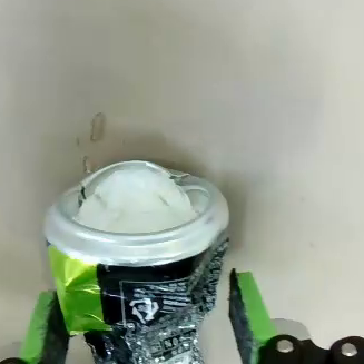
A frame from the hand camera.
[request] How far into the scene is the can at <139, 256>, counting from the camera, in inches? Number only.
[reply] 4.0
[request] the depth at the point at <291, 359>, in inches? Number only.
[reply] 3.9
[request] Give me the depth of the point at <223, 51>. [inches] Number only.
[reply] 5.3
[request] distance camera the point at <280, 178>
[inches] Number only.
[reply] 6.2
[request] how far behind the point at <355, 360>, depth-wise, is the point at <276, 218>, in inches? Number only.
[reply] 2.8
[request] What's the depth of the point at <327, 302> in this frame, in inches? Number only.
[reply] 7.5
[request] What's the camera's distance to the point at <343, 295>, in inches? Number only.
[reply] 7.5
